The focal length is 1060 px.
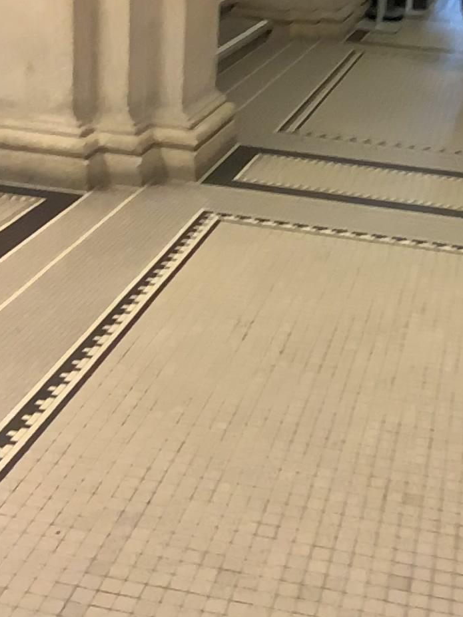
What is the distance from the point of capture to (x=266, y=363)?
3.15 m

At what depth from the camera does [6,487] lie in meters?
2.50

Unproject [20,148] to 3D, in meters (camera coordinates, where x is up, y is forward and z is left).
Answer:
(0.68, 4.52, 0.89)

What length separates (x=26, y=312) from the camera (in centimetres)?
337

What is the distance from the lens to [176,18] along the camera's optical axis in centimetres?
453

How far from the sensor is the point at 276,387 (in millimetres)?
3020

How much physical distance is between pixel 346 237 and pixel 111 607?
7.40 ft

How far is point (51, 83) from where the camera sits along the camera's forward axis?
14.7 ft

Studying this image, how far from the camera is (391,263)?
12.9 ft

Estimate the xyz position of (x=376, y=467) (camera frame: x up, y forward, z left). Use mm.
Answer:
(-391, 2671, -359)

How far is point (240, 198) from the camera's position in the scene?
4.53m

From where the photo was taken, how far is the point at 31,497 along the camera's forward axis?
2.48m

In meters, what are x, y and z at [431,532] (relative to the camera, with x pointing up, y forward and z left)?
(-0.50, 2.43, -0.45)
